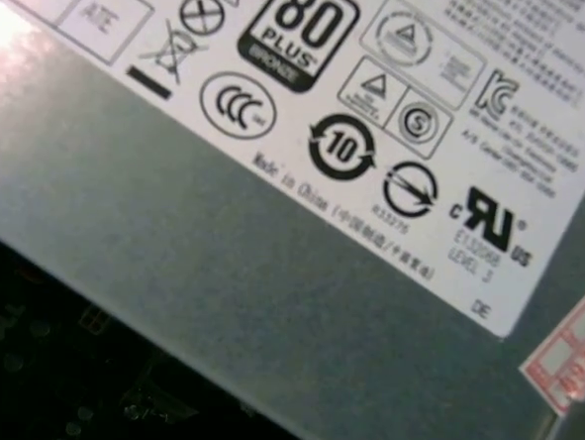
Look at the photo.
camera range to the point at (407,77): 42 millimeters
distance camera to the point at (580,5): 46 millimeters
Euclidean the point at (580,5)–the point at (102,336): 180 millimeters
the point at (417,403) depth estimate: 39 millimeters
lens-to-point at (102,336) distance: 163 millimeters
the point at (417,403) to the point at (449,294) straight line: 11 millimeters
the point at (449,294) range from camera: 40 millimeters
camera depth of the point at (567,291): 42 millimeters
